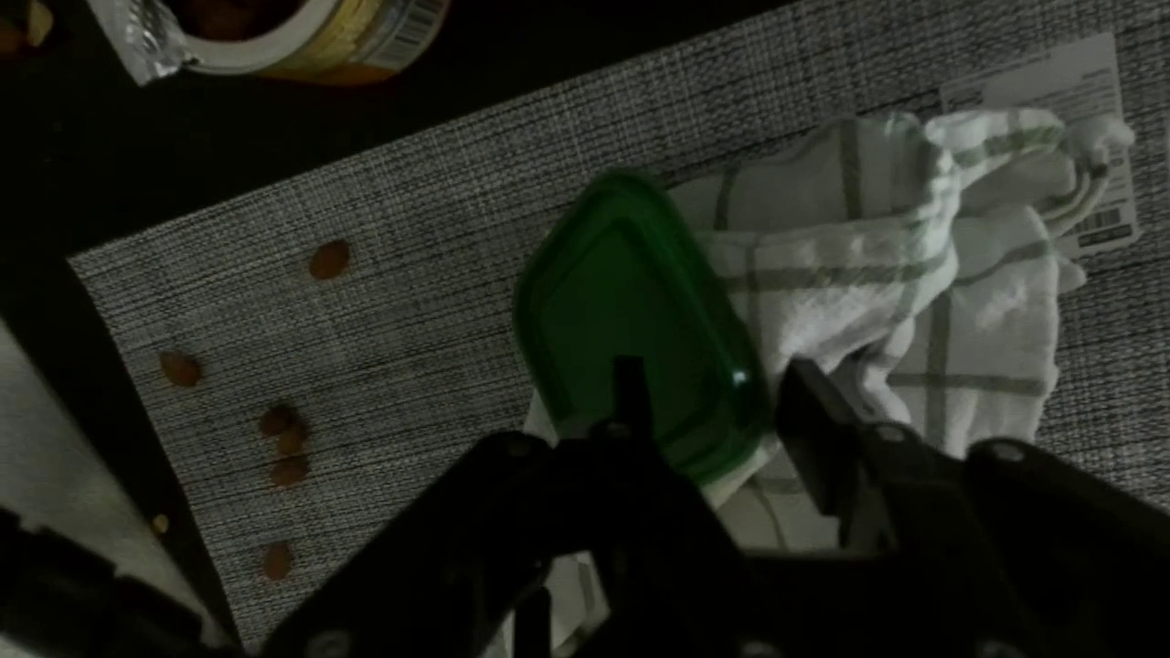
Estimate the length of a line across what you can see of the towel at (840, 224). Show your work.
True span ≈ 10.0 cm
Endpoints: (696, 179), (1059, 294)
Apparent span = sqrt((1059 - 696)^2 + (294 - 179)^2) = 381 px
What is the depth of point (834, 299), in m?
0.154
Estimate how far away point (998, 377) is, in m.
0.171
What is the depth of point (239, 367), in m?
0.272
